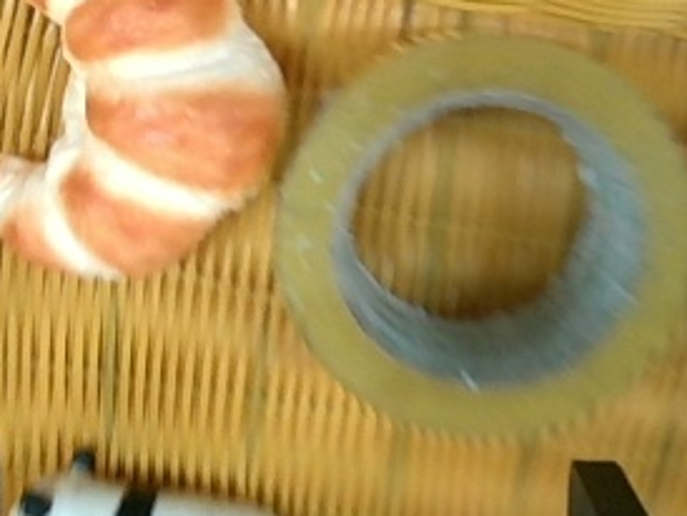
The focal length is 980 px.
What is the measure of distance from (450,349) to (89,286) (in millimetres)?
115

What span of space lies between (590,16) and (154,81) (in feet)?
0.426

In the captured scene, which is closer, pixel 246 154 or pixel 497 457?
pixel 246 154

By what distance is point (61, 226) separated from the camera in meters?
0.270

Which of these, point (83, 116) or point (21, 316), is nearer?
point (83, 116)

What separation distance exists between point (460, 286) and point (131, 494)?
4.76 inches

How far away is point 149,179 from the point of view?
25.6 centimetres

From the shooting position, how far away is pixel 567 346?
275 millimetres

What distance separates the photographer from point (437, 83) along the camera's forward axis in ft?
0.804

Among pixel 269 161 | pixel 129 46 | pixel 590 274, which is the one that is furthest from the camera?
pixel 590 274

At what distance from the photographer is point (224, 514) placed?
12.30 inches

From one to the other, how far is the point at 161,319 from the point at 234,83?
9.3cm

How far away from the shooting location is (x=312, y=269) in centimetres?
25.9

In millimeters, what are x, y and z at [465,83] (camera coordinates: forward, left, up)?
(245, -31, 45)

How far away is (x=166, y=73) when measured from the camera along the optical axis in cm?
24.9

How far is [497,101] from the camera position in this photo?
24.9 cm

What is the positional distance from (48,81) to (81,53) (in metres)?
0.044

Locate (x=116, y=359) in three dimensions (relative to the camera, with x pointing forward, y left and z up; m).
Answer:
(0.319, 0.073, -0.032)

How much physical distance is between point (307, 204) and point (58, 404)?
123mm

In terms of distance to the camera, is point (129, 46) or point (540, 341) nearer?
point (129, 46)

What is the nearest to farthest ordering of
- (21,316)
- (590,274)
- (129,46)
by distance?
1. (129,46)
2. (590,274)
3. (21,316)

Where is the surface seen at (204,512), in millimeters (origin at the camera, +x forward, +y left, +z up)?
(311, 43, -78)

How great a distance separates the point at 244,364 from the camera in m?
0.318
